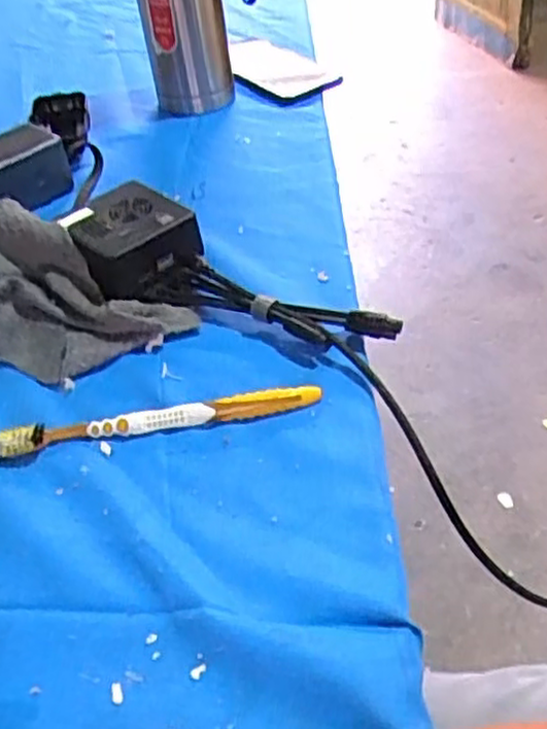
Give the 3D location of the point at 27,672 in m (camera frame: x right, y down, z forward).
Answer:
(-0.106, 0.133, 0.339)

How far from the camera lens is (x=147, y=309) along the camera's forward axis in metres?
0.494

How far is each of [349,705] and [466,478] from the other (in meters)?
0.863

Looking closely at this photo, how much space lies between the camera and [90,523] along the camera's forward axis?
0.388 metres

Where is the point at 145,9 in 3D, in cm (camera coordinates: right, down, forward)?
(-11.8, -32.8, 69.1)

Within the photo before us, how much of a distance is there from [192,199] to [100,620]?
37.4cm

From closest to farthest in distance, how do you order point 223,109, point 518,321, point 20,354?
point 20,354, point 223,109, point 518,321

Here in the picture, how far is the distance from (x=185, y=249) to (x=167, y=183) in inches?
5.98

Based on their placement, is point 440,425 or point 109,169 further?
point 440,425

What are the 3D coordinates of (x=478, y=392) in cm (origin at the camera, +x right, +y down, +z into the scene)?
(34.5, 4.7, 126.4)

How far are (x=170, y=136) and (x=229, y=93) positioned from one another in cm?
10.3

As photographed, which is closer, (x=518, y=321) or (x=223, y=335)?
(x=223, y=335)

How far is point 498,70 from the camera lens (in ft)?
6.582

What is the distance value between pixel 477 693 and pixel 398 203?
4.657ft

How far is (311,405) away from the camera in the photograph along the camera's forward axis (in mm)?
433

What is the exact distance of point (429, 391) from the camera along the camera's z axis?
1283 millimetres

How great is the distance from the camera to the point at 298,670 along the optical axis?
32.0cm

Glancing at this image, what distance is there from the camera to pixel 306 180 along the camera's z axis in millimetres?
624

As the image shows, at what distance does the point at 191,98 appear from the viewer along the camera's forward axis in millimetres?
731

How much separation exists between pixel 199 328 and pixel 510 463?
2.591 ft

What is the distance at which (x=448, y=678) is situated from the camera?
1.397 feet

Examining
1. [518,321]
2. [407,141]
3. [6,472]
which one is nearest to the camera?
[6,472]
